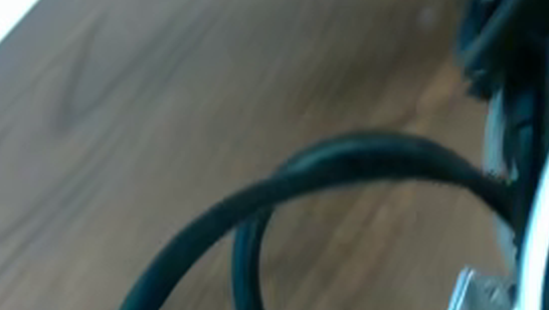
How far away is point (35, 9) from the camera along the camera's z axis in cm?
57.0

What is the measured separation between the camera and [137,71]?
49.3 centimetres

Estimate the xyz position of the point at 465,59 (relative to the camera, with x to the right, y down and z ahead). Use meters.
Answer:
(0.034, -0.017, 0.113)

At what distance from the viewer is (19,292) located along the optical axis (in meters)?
0.408

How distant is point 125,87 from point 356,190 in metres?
0.192

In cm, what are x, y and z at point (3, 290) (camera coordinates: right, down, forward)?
(-15.3, 8.0, 41.3)

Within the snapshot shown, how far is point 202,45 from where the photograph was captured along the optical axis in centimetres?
49.1

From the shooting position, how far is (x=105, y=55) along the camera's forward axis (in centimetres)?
51.3

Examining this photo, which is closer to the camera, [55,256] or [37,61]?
[55,256]

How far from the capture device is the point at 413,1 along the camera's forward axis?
46.0cm

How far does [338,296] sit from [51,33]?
0.325 metres

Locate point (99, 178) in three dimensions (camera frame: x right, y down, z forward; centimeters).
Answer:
(-10.6, 1.6, 44.3)

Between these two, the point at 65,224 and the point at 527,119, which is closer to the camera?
the point at 527,119

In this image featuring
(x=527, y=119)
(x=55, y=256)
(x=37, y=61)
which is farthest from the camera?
(x=37, y=61)

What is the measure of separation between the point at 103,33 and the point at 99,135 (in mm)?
99

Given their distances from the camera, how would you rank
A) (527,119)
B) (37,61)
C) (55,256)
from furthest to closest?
(37,61) → (55,256) → (527,119)

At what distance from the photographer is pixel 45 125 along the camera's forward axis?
487 mm

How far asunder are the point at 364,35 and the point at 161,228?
0.184 metres

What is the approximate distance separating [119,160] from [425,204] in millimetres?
201

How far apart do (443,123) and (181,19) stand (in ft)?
0.729

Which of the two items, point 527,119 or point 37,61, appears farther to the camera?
point 37,61

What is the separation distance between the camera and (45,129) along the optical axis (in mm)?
484

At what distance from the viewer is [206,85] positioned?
1.531ft
